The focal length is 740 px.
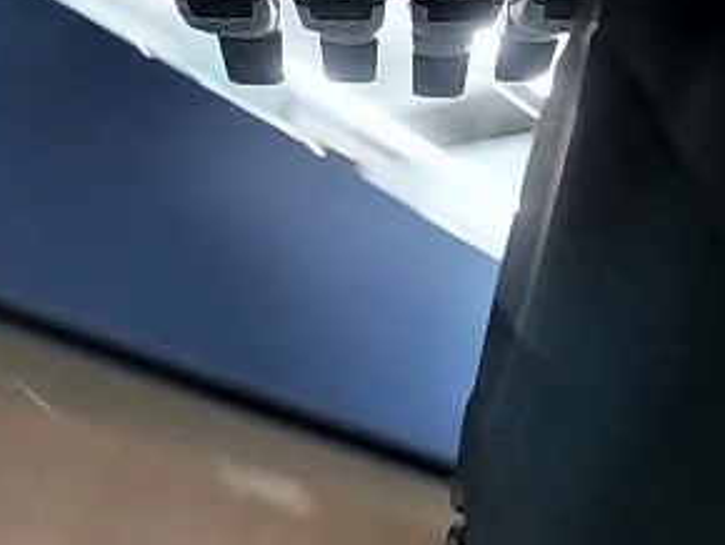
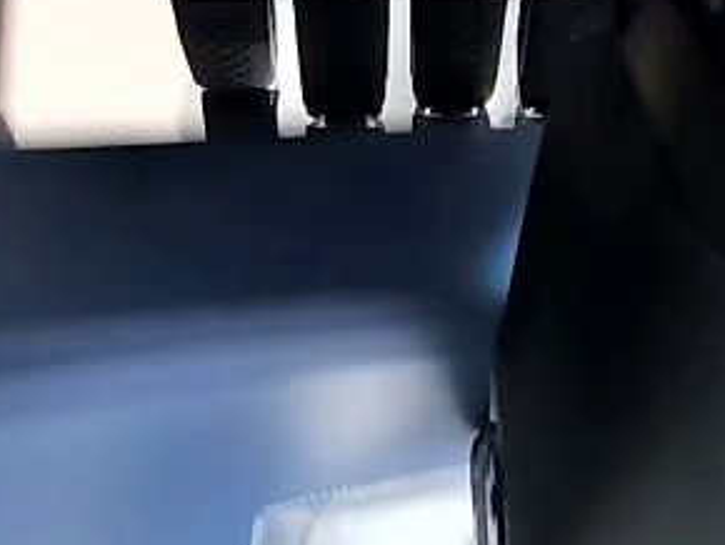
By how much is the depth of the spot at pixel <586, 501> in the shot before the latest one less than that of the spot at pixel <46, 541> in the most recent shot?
2.3 inches
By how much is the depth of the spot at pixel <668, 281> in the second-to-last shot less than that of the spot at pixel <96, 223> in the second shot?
2.0 inches
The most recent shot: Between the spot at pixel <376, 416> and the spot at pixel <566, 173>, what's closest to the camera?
the spot at pixel <566, 173>
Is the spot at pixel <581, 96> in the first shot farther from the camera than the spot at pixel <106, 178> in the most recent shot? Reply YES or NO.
NO
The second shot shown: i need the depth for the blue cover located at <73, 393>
~3.6 inches
